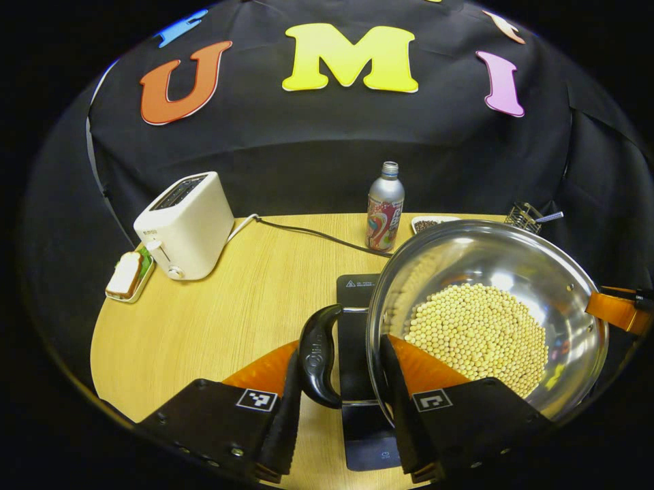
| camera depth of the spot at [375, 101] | 42.4cm |
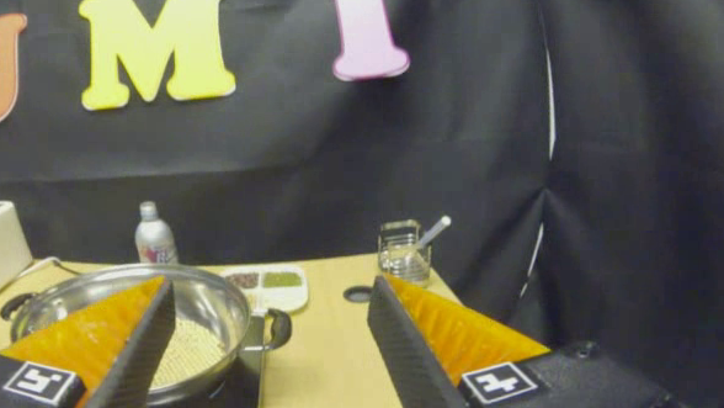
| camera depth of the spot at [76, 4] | 61.6cm |
